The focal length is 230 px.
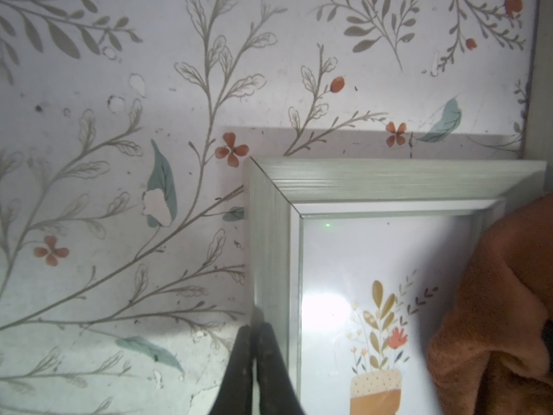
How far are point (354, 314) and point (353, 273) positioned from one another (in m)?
0.020

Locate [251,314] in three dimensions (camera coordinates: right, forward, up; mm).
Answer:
(-12, 101, -44)

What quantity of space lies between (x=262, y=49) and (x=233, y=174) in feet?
0.160

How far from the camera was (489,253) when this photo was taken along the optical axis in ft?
0.372

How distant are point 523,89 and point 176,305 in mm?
202

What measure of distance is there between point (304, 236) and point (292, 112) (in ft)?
0.166

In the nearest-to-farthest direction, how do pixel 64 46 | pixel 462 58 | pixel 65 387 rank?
1. pixel 64 46
2. pixel 65 387
3. pixel 462 58

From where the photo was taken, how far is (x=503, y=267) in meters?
0.109

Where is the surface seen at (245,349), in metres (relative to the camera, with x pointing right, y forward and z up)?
(-0.011, 0.078, -0.045)

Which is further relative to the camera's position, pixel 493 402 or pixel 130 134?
pixel 493 402

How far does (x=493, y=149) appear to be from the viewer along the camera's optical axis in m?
0.131

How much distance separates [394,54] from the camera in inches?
4.30

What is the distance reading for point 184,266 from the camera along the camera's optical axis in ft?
0.330

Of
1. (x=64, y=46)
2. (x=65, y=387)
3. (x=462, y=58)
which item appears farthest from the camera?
(x=462, y=58)

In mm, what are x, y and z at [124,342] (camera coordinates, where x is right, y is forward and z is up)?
(-68, 101, -57)

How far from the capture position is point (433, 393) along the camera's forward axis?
13.6 cm

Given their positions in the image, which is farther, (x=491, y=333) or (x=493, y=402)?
(x=493, y=402)

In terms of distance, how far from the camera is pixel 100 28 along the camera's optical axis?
0.262ft

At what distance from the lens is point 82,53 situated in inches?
3.14

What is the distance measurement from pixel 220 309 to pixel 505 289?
0.124m

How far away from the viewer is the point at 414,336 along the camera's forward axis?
127mm

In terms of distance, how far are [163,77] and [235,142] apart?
0.035 m

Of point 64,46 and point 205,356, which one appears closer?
point 64,46
